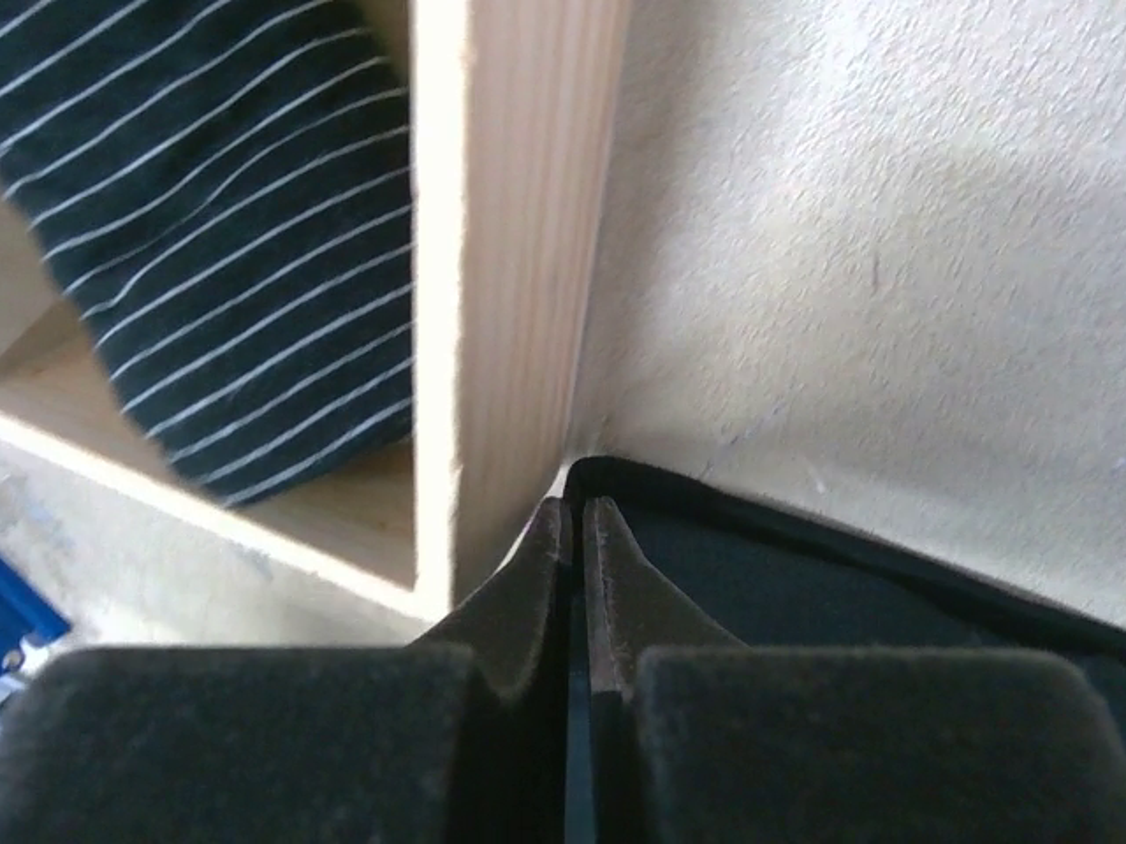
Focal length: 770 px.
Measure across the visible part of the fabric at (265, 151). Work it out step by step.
Real size ~ 5.6 cm
Edges: (55, 276), (394, 76)
Size in pixels = sqrt((394 - 55)**2 + (276 - 76)**2) = 394 px
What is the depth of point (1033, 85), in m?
0.098
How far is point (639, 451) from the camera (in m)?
0.156
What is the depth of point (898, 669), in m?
0.034
